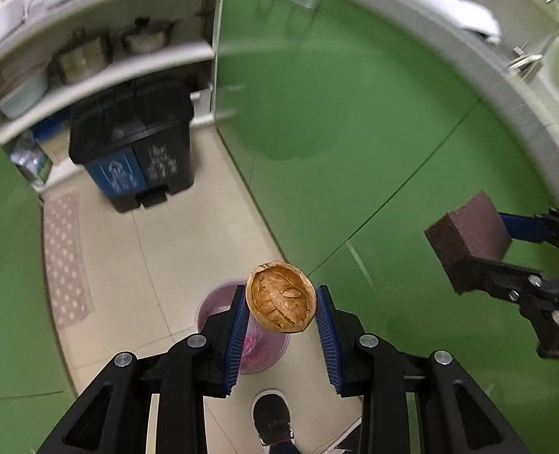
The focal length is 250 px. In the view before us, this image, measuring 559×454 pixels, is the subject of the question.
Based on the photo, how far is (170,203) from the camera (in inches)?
35.24

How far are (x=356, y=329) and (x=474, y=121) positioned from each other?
0.768 ft

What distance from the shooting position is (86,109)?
587 mm

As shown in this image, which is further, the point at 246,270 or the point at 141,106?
the point at 246,270

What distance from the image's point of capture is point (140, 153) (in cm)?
63.4

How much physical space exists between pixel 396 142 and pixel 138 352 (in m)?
0.876

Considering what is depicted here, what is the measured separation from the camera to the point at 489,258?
0.373ft

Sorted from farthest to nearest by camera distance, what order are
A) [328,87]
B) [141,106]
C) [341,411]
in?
[341,411] → [141,106] → [328,87]

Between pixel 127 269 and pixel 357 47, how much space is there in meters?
0.897

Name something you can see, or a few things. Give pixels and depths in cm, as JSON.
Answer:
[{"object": "small pink bin", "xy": [263, 344], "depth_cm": 61.9}, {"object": "tiled kitchen floor", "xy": [166, 250], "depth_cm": 81.4}, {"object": "black two-compartment bin", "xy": [133, 149], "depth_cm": 60.5}]

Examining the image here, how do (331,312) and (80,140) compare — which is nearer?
(331,312)

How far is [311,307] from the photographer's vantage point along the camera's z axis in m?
0.112

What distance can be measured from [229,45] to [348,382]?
836 millimetres

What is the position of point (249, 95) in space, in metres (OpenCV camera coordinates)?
(-0.084, -0.368, 0.625)

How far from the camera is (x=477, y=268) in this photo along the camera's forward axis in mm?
102

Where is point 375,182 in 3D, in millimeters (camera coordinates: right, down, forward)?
(142, -67, 348)

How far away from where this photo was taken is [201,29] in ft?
2.480

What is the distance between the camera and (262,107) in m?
0.584
